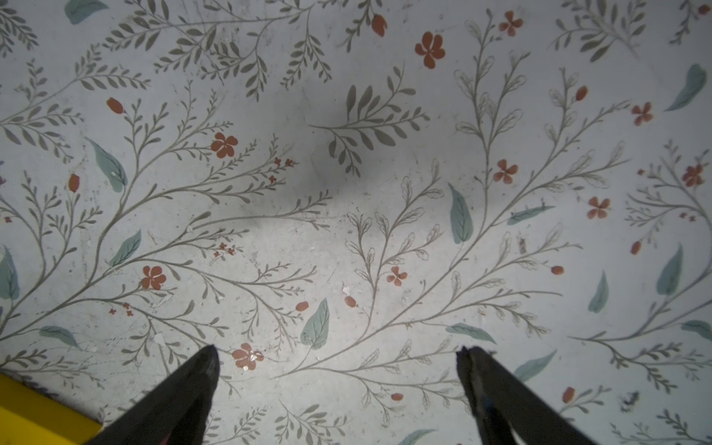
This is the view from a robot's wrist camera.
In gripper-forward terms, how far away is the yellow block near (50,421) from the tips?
2.2 cm
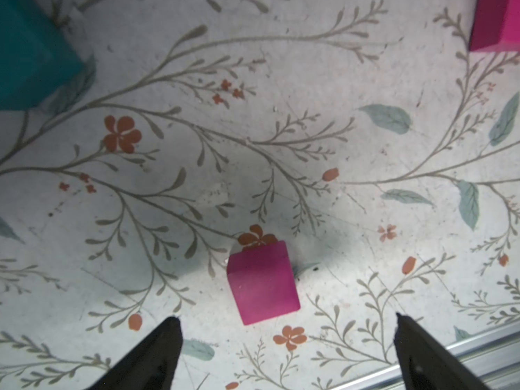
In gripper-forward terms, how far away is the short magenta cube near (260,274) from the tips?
1.7 cm
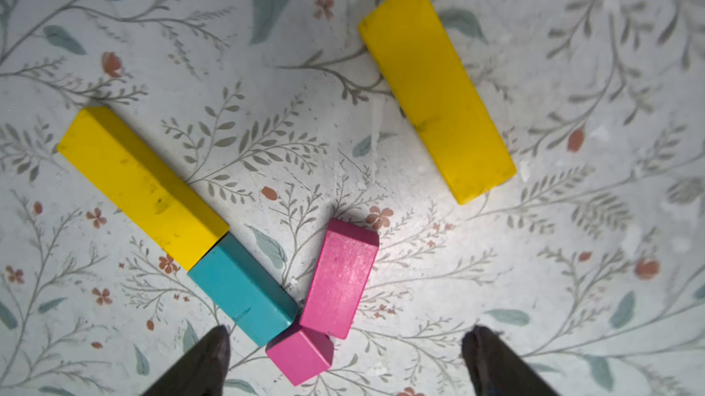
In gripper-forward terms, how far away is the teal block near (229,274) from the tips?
5.5 cm
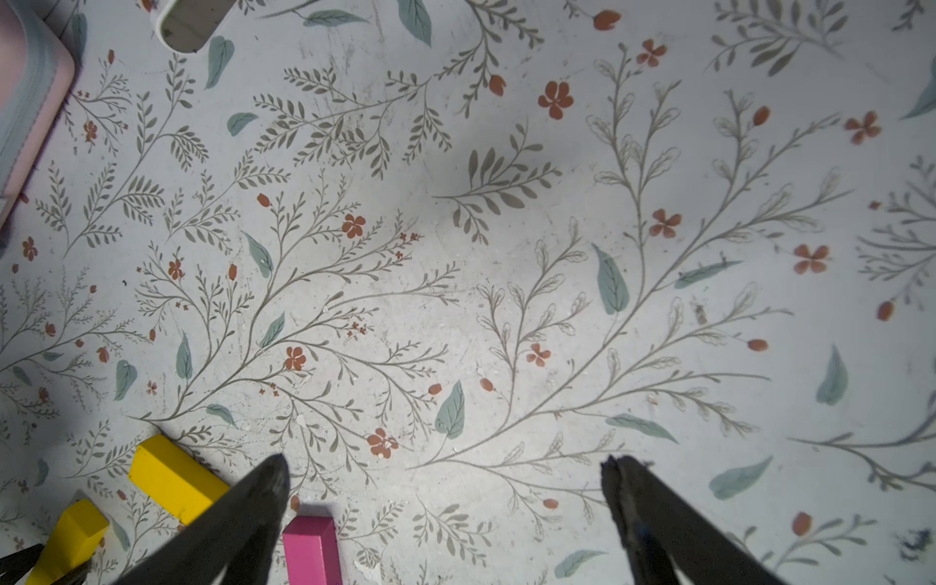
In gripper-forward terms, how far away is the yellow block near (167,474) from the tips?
8.1 cm
